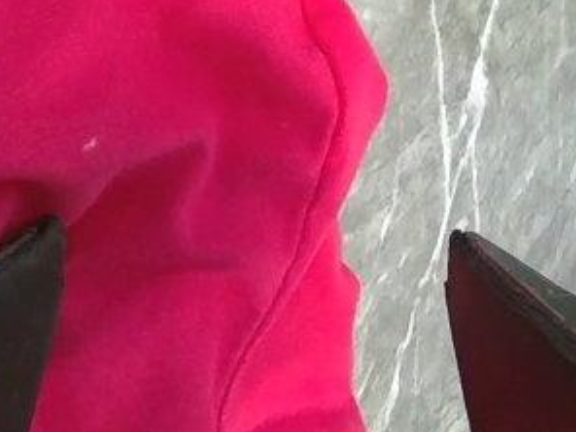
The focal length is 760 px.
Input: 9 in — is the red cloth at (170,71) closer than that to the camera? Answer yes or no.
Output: yes
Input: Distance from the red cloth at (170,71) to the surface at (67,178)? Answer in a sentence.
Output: The segment joining the surface at (67,178) and the red cloth at (170,71) has a length of 1.3 in.
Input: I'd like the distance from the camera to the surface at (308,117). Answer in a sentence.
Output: The z-distance from the camera to the surface at (308,117) is 7.2 in.
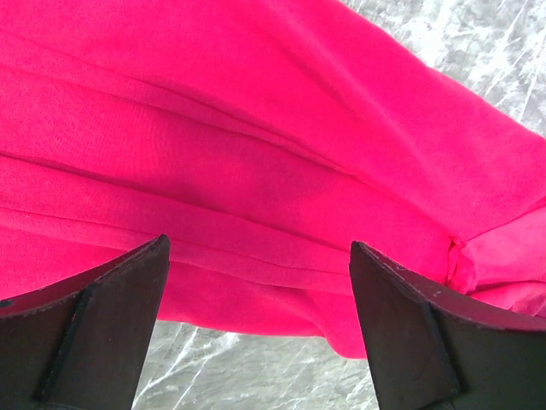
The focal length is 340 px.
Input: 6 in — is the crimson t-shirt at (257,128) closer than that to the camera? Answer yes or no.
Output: no
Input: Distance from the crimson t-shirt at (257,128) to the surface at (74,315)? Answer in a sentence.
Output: The segment joining the surface at (74,315) and the crimson t-shirt at (257,128) has a length of 5.5 in.
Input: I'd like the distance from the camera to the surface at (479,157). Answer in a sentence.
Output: The z-distance from the camera to the surface at (479,157) is 10.1 in.
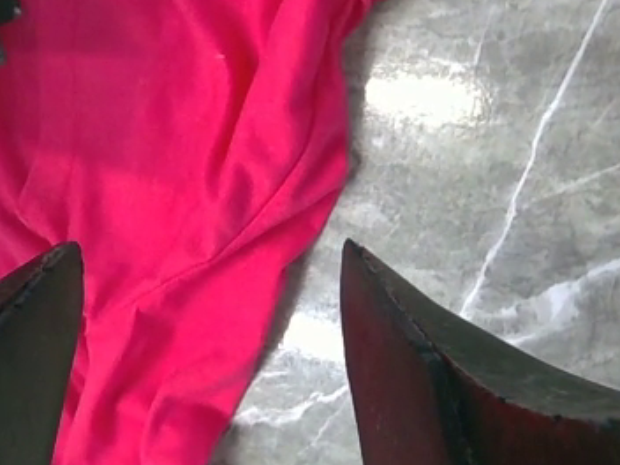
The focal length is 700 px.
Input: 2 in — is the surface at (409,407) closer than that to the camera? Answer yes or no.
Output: no
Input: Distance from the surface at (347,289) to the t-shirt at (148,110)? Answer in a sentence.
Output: The segment joining the t-shirt at (148,110) and the surface at (347,289) has a length of 7.4 in.
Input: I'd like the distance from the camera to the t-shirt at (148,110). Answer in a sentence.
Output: The z-distance from the camera to the t-shirt at (148,110) is 11.7 in.
